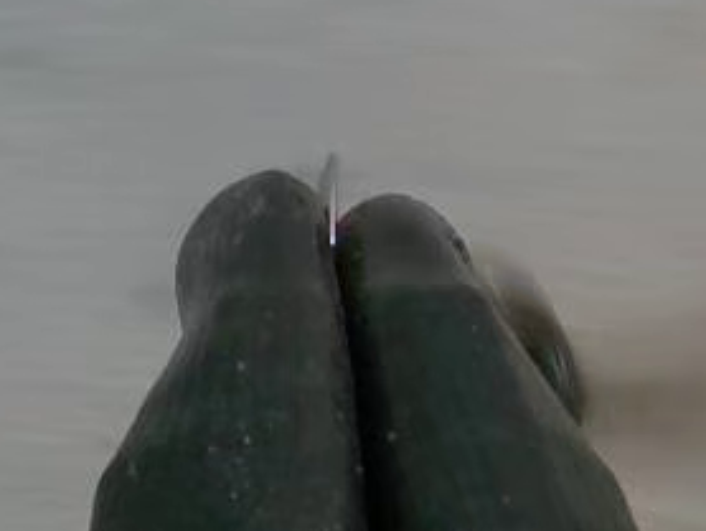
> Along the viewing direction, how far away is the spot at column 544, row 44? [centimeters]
18.3
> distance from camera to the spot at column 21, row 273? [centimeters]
20.4
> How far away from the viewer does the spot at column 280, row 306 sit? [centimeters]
7.2
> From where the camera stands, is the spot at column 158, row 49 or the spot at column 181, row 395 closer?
spot at column 181, row 395
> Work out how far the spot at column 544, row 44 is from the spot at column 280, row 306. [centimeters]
12.5
